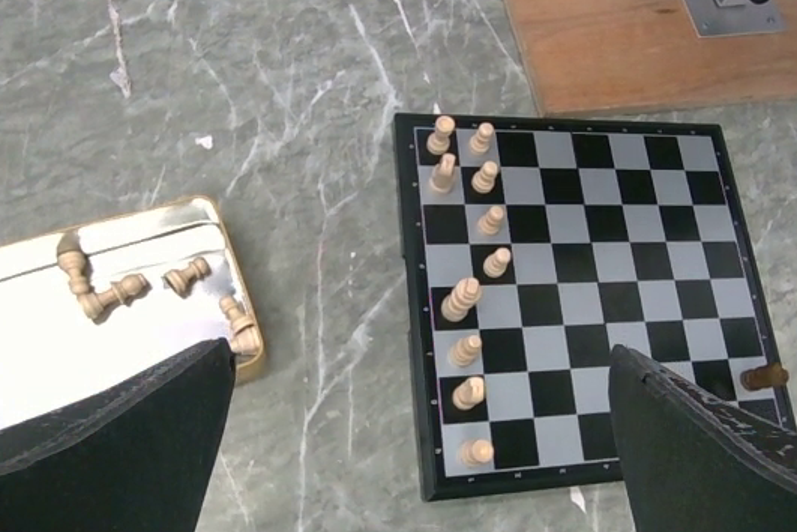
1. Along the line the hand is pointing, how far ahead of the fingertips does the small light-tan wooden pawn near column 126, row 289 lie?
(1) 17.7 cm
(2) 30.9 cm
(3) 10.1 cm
1
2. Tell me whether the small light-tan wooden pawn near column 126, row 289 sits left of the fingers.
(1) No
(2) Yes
2
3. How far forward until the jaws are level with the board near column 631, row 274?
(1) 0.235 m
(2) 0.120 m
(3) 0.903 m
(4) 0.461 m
1
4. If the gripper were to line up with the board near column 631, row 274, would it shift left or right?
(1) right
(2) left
1
